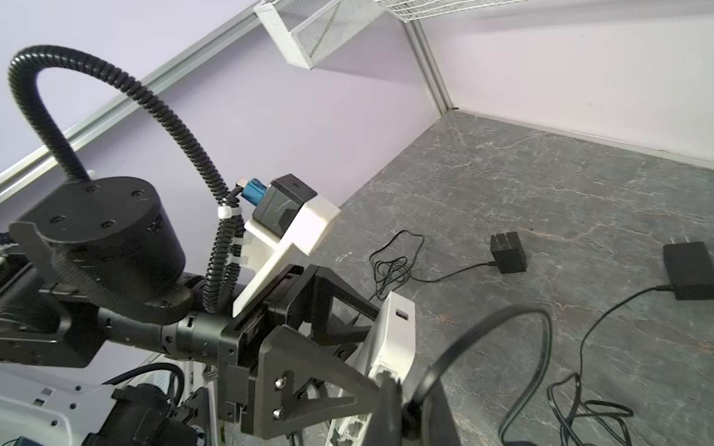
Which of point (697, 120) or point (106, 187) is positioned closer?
point (106, 187)

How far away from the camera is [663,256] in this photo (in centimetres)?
32.4

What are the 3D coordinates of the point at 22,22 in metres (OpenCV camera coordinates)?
(-0.477, -0.275, 0.552)

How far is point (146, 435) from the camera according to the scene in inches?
18.20

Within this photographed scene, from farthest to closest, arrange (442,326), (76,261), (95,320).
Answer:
(442,326) > (95,320) > (76,261)

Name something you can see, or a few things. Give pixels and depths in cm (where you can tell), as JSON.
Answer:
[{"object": "switch", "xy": [394, 348], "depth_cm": 21.6}, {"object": "thin cable", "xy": [545, 357]}]

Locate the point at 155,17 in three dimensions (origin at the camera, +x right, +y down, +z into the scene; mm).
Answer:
(-326, -321, 594)

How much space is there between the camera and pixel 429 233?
0.565 metres

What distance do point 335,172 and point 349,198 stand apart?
0.075 meters

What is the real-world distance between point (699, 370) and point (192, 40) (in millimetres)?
811

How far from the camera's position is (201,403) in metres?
0.599

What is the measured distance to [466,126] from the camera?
0.711m

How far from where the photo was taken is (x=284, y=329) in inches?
8.72

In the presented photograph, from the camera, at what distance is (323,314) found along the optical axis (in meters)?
0.298

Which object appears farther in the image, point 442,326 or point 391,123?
point 391,123

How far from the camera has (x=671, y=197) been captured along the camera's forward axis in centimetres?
35.4

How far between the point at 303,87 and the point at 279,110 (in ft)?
0.222

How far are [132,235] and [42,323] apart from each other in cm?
10.1
